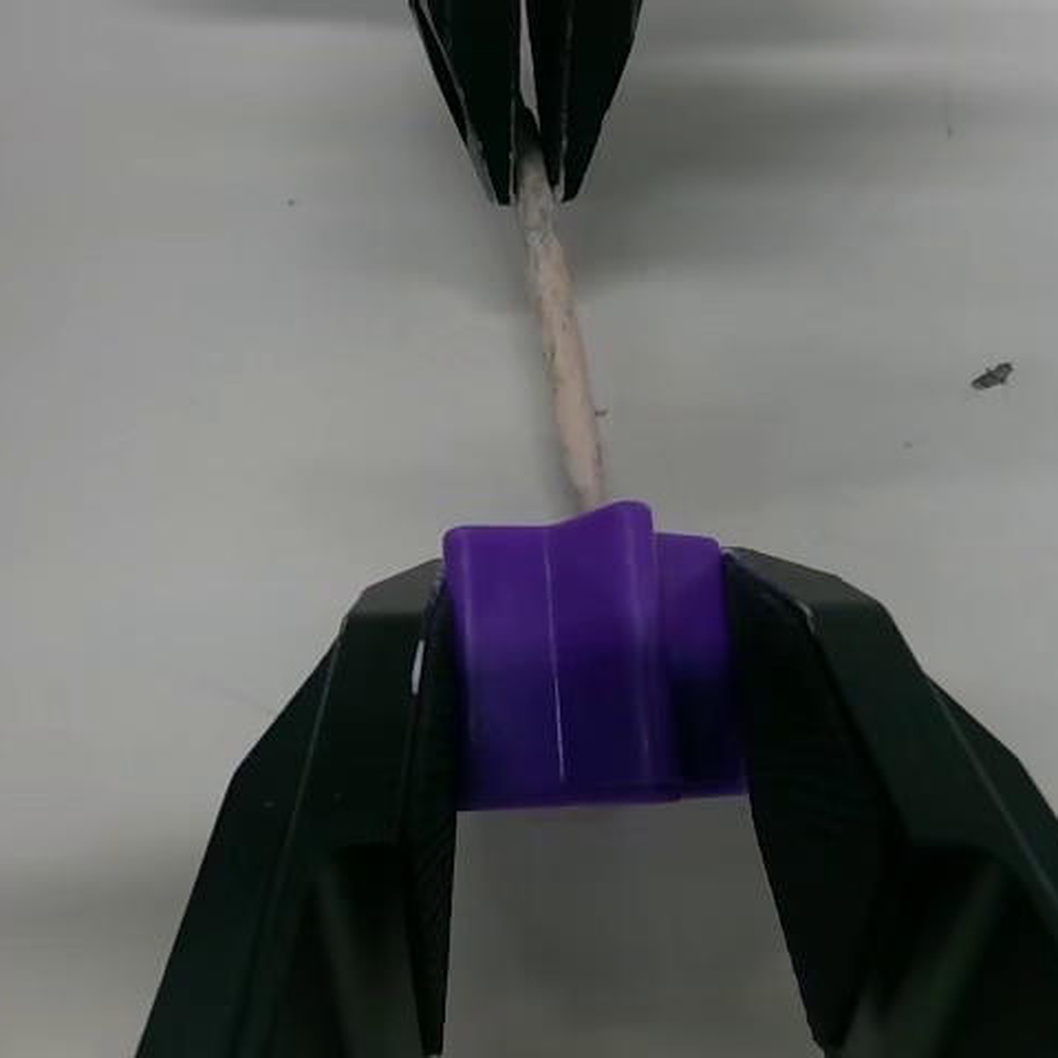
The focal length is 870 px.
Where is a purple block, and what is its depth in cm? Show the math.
Location: (585, 664)
Edge pixels: (581, 515), (603, 803)
Span in pixels = sqrt((603 - 581)^2 + (803 - 515)^2) = 289 px
True span ≈ 2.8 cm
Distance from the camera = focal length * true span / span in pixels = 870 * 2.8 / 289 = 8.4 cm
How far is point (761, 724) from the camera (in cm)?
8.2
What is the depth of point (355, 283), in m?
0.128
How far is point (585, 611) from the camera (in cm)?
8.5
